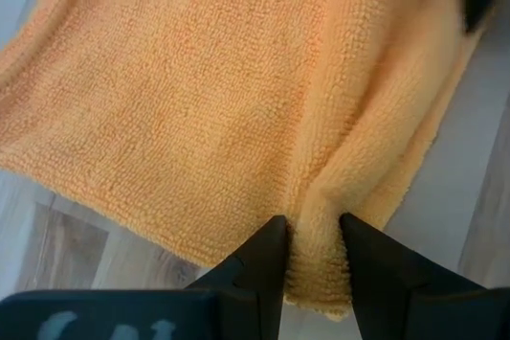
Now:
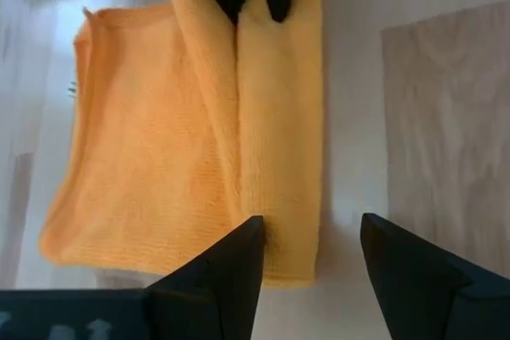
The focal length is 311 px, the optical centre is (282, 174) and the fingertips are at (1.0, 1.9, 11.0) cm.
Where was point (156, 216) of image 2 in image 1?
[167, 164]
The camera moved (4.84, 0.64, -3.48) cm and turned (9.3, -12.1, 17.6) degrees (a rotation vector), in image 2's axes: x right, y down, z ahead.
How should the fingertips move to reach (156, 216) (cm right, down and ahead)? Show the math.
In image 1: (167, 164)
Lens distortion: small
With the camera's turn undone = (167, 164) rotated by (-9.3, 12.1, -17.6) degrees = (245, 238)
Parallax in x = 245 − 156 = 89 px
Pixels from centre = 245 − 282 = -37 px
Depth = (focal length × move right − pixels from centre × move ahead) ÷ parallax = (311 × 4.84 − (-37) × (-3.48)) ÷ 89 = (1505.24 − 128.76) ÷ 89 = 1376.48 ÷ 89 = 15.5 cm
Right of the camera = (x − centre x) × depth ÷ focal length = (156 − 282) × 15.5 ÷ 311 = -6.3 cm
Down from the camera = (y − centre y) × depth ÷ focal length = (216 − 174) × 15.5 ÷ 311 = 2.1 cm
From the fingertips = (right, down, depth) − fingertips = (-6.3, 2.1, 15.5) − (1.0, 1.9, 11.0) = (-7.3, 0.2, 4.5) cm
Is that point where the fingertips would close? no
